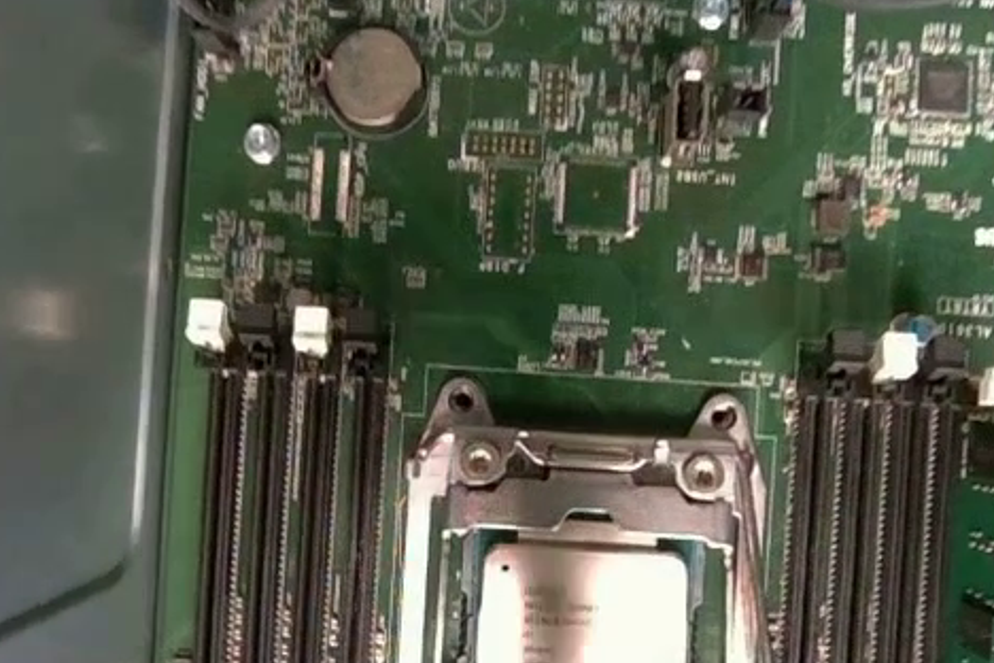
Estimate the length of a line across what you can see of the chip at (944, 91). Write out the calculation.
Actual size ≈ 1.2 cm
Edges: (944, 58), (944, 113)
Size in pixels = 113 - 58 = 55 px
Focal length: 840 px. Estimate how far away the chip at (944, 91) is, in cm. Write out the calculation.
Distance = focal length × actual size / size in pixels = 840 × 1.2 / 55 = 18.3 cm
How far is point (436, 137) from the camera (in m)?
0.180
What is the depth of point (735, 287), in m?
0.181
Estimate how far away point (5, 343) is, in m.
0.126
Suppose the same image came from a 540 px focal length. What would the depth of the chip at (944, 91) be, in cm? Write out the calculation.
Distance = focal length × actual size / size in pixels = 540 × 1.2 / 55 = 11.8 cm
